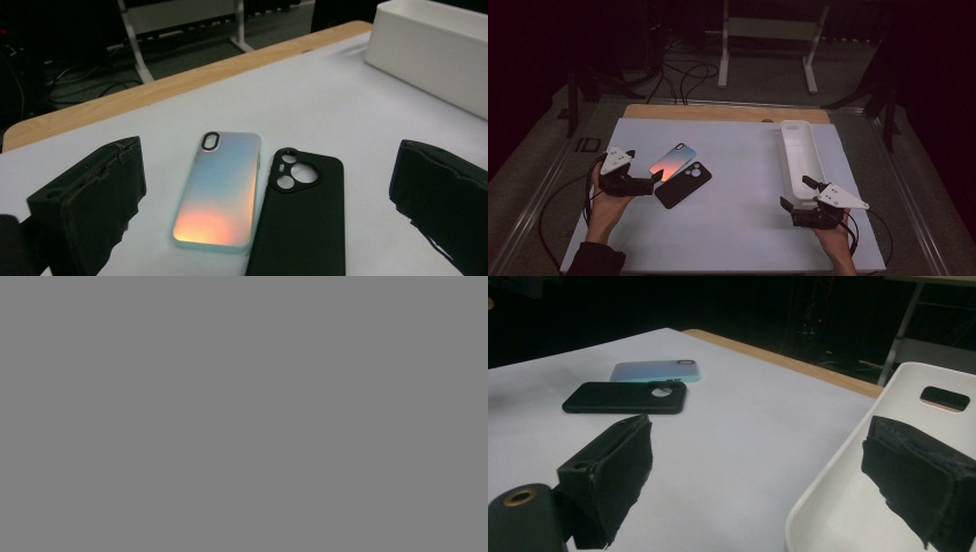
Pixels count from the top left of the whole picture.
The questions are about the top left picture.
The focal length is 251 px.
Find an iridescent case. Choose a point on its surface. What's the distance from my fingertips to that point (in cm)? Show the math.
Where the fingertips would meet: pixel (265, 154), depth ≈ 11.4 cm
Iridescent case: pixel (222, 190), depth ≈ 25.6 cm
Forward = object depth - fingertip depth = 25.6 - 11.4 = 14.2 cm
Right of the fingertips ≈ -3.1 cm
Down from the fingertips ≈ 4.6 cm
Straight-line distance = √(forward² + right² + down²) = √(14.2² + (-3.1)² + 4.6²) = 15.2 cm
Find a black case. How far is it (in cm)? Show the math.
Location: (302, 220)
Opposite edges: (261, 211), (343, 211)
Span in the image = 343 - 261 = 82 px
True span ≈ 7.7 cm
Depth = focal length × true span / span in the image = 251 × 7.7 / 82 = 23.6 cm
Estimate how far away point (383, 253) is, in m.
0.216
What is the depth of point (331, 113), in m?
0.355
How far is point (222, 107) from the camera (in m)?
0.369
